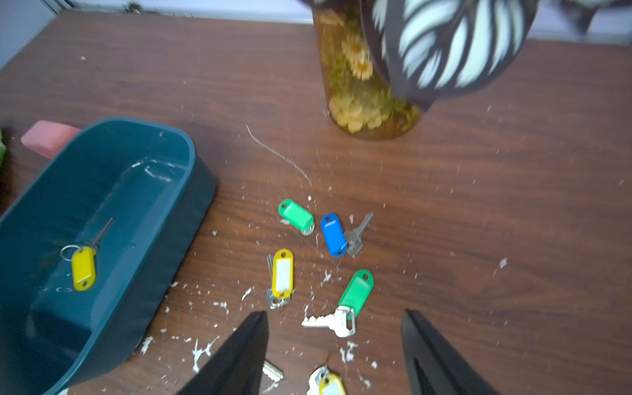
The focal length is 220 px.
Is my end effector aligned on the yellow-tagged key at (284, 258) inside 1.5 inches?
No
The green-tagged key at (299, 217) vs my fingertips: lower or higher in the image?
Higher
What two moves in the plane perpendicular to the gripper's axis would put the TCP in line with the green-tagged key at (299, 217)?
Left 1.4 inches / down 1.9 inches
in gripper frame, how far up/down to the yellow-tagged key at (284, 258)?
Down 3.2 inches
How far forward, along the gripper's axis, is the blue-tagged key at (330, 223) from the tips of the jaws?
Approximately 6.3 inches
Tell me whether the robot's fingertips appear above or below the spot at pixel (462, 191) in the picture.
Below
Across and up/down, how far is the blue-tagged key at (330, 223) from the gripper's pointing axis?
Right 0.1 inches / down 2.1 inches
